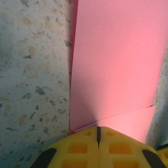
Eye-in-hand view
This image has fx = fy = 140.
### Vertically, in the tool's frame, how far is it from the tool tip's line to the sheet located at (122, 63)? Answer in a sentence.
In tool coordinates, the vertical delta from the gripper's pointing axis to the sheet located at (122, 63) is 4.2 centimeters up.

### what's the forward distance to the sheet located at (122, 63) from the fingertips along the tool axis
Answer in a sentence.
In the pointing direction, the distance still to close between the jaws and the sheet located at (122, 63) is 2.5 centimeters.

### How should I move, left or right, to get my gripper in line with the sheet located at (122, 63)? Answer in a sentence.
Measured against the claw, the sheet located at (122, 63) lies right.

